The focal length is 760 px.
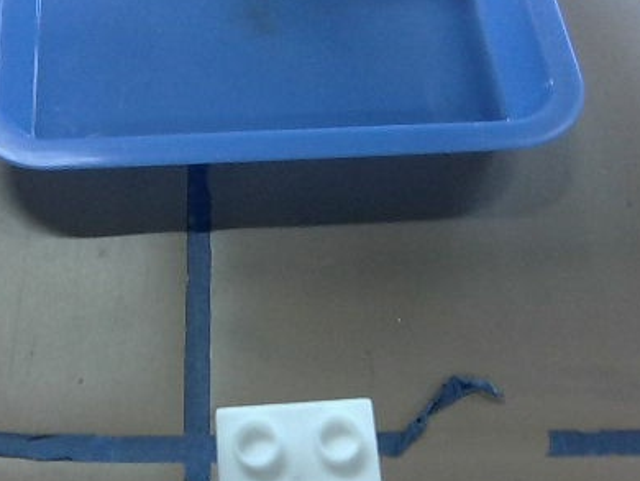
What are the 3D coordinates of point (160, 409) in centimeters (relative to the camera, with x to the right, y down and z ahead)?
(-6.1, 6.5, 28.4)

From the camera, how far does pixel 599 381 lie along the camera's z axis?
0.31 metres

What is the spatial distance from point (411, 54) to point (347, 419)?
265 millimetres

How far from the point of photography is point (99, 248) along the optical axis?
312 millimetres

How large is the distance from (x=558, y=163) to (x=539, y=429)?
0.13 meters

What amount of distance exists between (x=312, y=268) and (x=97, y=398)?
0.10 metres

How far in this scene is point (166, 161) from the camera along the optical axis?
0.978ft

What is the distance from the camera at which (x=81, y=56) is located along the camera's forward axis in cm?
35.5

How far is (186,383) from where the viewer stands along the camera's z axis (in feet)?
0.95

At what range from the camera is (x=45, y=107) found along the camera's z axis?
33.9 cm

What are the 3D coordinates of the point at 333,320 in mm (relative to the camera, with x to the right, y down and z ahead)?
(6, 33, 310)

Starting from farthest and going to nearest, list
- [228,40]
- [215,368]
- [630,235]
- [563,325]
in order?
[228,40]
[630,235]
[563,325]
[215,368]

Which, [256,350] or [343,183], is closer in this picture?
[256,350]

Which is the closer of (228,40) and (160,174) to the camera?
(160,174)

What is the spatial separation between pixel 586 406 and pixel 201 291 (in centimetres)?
16.0

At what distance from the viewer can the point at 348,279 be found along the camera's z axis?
0.32 metres

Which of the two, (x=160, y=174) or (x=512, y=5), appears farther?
(x=512, y=5)

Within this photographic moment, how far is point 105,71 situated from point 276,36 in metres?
0.08

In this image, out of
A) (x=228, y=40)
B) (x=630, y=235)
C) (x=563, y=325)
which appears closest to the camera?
(x=563, y=325)

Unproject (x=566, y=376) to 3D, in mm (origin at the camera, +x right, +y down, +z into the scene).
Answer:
(98, 55, 312)

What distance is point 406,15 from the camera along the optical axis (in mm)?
389

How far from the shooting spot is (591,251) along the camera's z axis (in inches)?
13.40

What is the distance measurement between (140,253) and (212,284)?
33 mm
